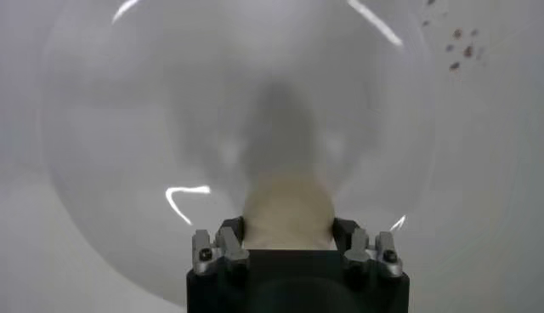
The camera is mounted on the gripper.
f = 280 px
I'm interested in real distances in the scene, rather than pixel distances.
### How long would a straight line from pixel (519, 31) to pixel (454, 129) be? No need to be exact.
11cm

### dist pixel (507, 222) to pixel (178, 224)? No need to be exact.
33cm

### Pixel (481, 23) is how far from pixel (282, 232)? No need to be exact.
27cm

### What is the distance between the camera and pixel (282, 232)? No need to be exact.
20cm

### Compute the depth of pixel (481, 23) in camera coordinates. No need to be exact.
26cm

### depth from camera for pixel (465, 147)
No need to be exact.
27cm

